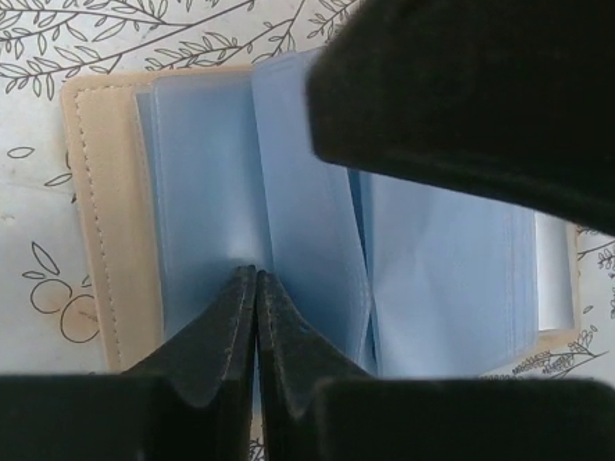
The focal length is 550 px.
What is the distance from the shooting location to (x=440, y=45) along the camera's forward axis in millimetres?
52

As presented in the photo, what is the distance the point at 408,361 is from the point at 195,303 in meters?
0.07

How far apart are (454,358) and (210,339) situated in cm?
9.9

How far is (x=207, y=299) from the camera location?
147 millimetres

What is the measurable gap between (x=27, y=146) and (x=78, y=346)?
0.05m

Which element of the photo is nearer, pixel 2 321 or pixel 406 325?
pixel 2 321

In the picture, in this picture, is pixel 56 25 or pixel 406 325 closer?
pixel 56 25

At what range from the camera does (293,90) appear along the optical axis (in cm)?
14.4

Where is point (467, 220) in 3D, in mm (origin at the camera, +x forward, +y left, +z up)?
(168, -48, 3)

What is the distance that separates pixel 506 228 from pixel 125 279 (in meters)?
0.12

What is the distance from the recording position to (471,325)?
0.561 ft

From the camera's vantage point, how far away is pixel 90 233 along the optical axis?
0.445ft

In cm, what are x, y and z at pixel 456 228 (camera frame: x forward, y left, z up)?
(16.7, -4.4, 0.1)

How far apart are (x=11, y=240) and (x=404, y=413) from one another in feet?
0.41

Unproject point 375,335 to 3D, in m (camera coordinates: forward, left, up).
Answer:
(0.161, -0.019, -0.030)

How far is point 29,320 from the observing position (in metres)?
0.13

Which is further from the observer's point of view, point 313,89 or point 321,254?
point 321,254

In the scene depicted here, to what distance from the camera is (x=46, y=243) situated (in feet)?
0.43

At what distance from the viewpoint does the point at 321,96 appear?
0.210ft

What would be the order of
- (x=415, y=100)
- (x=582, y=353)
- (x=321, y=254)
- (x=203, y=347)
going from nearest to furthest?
(x=415, y=100) → (x=203, y=347) → (x=321, y=254) → (x=582, y=353)

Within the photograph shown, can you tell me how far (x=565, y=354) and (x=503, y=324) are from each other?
0.05 meters

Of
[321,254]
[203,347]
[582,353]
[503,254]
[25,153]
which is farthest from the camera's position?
[582,353]

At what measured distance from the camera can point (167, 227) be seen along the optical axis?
0.462 feet
